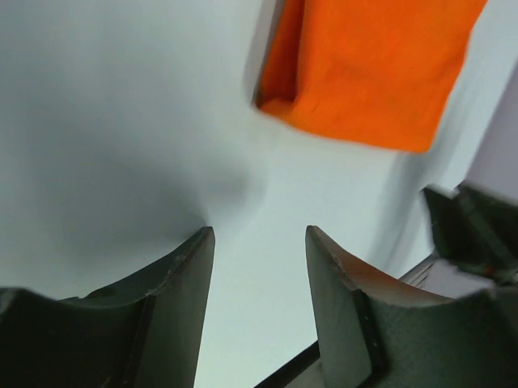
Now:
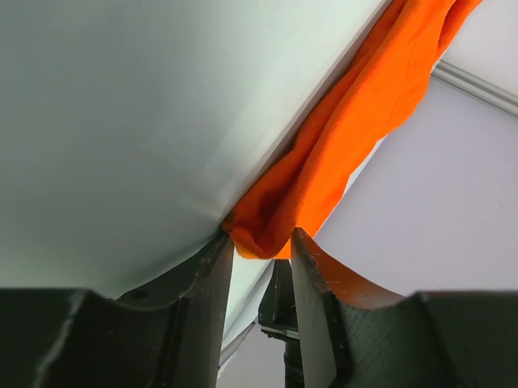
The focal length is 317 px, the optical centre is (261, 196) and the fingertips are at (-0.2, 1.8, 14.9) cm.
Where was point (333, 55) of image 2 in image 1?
out of view
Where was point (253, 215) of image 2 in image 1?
[276, 82]
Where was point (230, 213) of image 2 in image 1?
[258, 89]
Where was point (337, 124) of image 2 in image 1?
out of view
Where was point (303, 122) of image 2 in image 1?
out of view
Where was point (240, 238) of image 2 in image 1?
[280, 108]
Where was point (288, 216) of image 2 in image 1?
[303, 61]
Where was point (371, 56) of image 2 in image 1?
out of view
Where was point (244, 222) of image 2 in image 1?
[274, 93]
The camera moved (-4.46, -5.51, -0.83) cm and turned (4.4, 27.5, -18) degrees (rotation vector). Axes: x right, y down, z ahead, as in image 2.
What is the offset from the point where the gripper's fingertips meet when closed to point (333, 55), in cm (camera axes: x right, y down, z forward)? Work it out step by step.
Match in image 1: out of view, so can't triangulate
Estimated depth: about 13.4 cm
Right of the camera = (x - centre x) * depth / focal length = (333 - 261) * 13.4 / 317 = 3.0 cm
Down from the camera = (y - centre y) * depth / focal length = (55 - 196) * 13.4 / 317 = -6.0 cm
From the fingertips = (right, down, depth) - fingertips = (3.0, -6.0, 13.4) - (-0.2, 1.8, 14.9) = (3.2, -7.8, -1.5) cm
If I closed now, would that point be between the fingertips? no
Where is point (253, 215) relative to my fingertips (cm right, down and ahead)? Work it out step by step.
Match in image 1: (276, 82)
Lens distortion: small
With the camera's turn undone = (276, 82) rotated by (-4.4, -27.5, 18) degrees = (153, 88)
Parallax in y = 88 - 215 = -127 px
Pixels from centre = 88 - 196 = -108 px
Depth = (focal length * move down - pixels from centre * move ahead) / parallax = (317 * (-5.51) - (-108) * (-0.83)) / (-127) = (-1746.67 - 89.64) / (-127) = -1836.31 / (-127) = 14.5 cm
Right of the camera = (x - centre x) * depth / focal length = (253 - 261) * 14.5 / 317 = -0.4 cm
Down from the camera = (y - centre y) * depth / focal length = (215 - 196) * 14.5 / 317 = 0.9 cm
From the fingertips = (right, down, depth) - fingertips = (-0.4, 0.9, 14.5) - (-0.2, 1.8, 14.9) = (-0.2, -0.9, -0.4) cm
If I closed now, would that point be between the fingertips? yes
